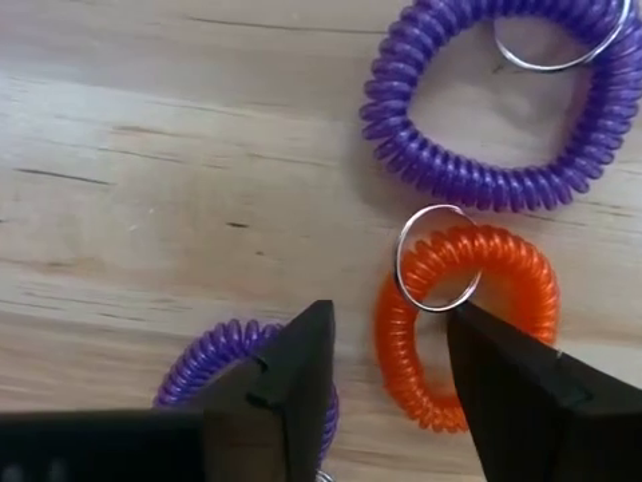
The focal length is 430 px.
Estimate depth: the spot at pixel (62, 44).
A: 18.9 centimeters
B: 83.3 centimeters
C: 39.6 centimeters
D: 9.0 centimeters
D
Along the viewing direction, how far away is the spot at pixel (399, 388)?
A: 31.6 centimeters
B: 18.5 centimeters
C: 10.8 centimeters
C
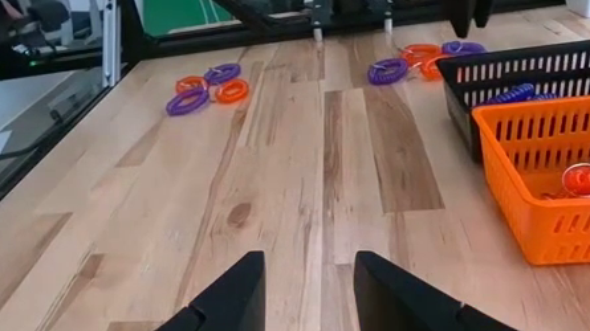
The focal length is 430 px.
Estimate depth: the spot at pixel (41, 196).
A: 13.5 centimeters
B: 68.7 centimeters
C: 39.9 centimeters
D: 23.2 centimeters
C
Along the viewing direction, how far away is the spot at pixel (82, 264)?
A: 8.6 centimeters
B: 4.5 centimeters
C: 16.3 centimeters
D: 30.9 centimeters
D
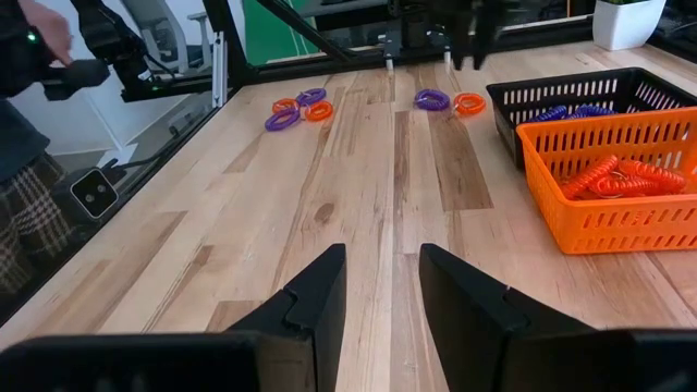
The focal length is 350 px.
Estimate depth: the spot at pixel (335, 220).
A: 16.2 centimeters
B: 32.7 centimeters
B
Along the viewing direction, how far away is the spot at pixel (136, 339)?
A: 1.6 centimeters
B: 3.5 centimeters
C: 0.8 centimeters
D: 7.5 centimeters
B
